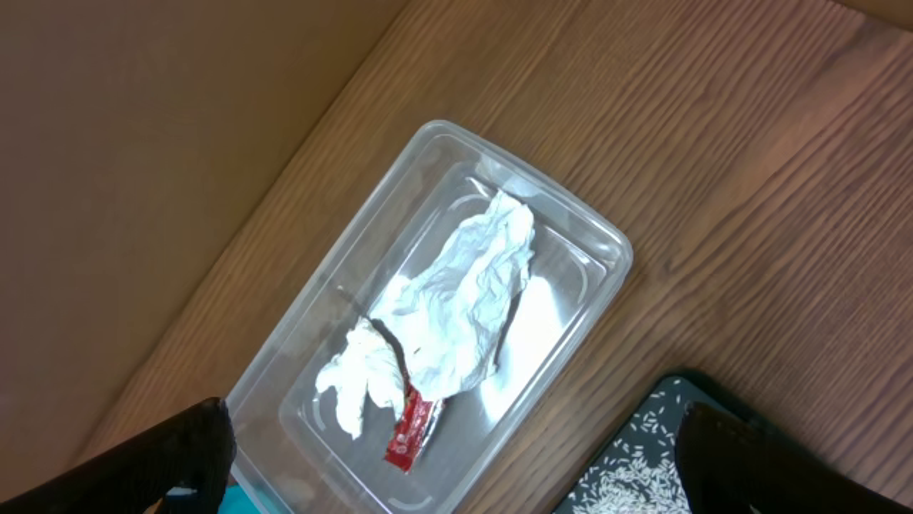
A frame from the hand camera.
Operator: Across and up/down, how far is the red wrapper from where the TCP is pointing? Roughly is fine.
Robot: 3cm to the left, 22cm down
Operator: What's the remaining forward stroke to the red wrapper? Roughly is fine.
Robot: ~22cm
